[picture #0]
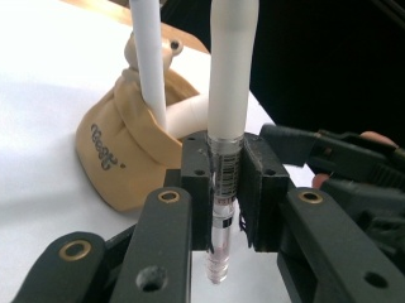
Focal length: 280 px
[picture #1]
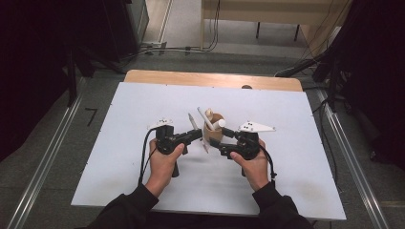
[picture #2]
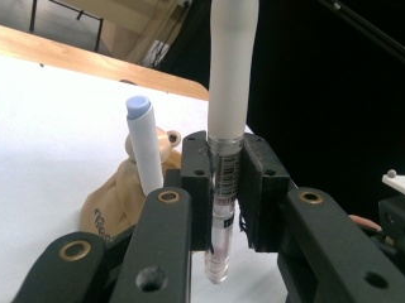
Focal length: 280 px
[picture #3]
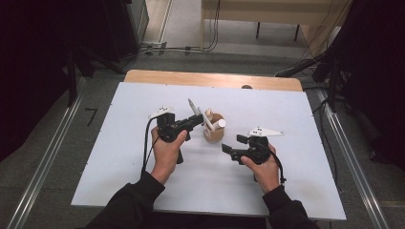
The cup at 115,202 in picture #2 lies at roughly 7 in from the camera.
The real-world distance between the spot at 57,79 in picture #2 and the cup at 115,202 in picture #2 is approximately 8 in.
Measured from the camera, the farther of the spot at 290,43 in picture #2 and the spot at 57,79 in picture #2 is the spot at 290,43 in picture #2.
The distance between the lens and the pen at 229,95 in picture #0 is 3 in.
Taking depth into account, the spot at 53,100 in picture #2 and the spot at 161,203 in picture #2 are 10 in apart.
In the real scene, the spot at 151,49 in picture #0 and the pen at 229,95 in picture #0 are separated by 2 in, point to point.
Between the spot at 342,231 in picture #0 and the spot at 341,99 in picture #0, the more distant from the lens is the spot at 341,99 in picture #0.
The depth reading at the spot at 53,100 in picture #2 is 11 in.
